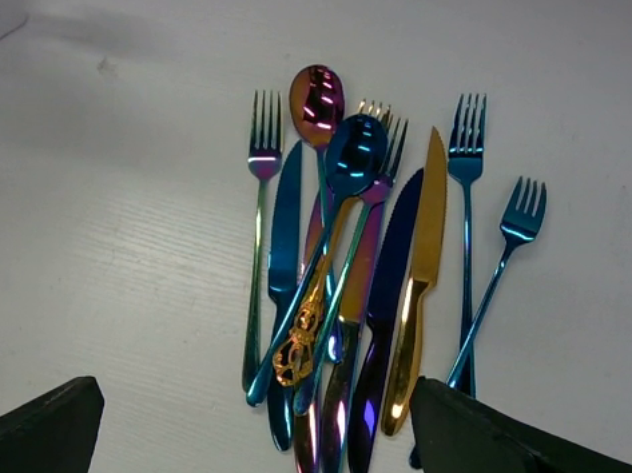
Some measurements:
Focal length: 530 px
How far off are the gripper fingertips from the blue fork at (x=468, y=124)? about 30.7 cm
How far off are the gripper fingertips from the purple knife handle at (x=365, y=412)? about 19.9 cm
